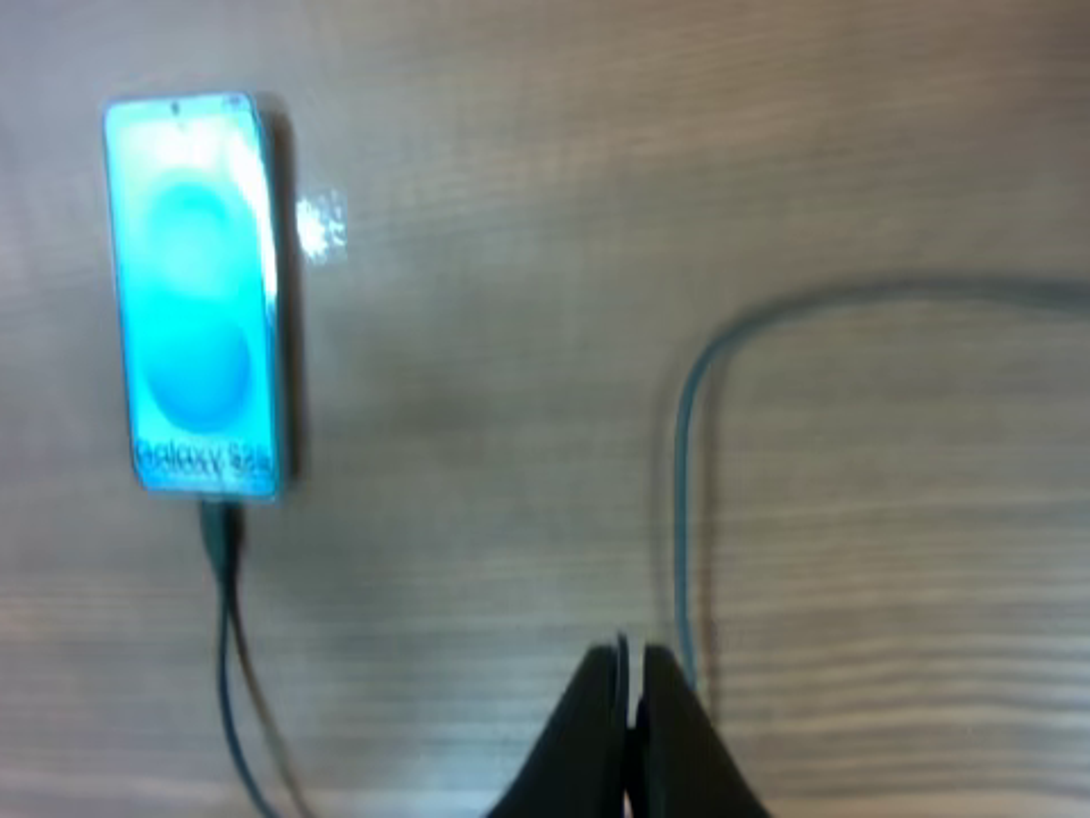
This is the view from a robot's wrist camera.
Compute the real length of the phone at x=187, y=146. 14.7 cm, roughly.
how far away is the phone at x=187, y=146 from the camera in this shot The camera is 26.8 cm from the phone at x=187, y=146.
